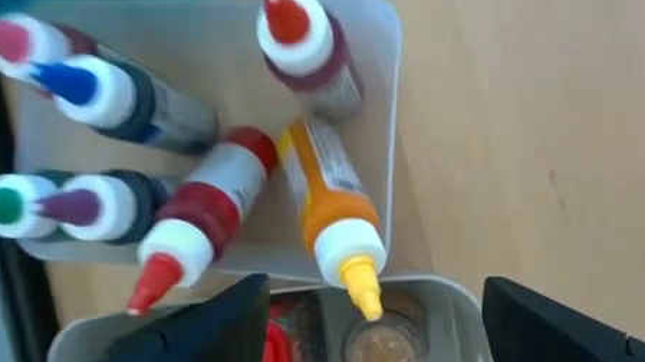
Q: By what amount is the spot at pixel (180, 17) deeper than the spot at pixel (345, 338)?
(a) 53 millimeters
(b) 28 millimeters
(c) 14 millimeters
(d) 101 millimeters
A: (a) 53 millimeters
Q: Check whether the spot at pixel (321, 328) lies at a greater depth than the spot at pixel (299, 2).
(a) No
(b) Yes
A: (b) Yes
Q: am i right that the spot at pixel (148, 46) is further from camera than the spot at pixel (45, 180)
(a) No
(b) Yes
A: (b) Yes
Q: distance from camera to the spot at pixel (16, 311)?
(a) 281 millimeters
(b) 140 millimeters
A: (a) 281 millimeters
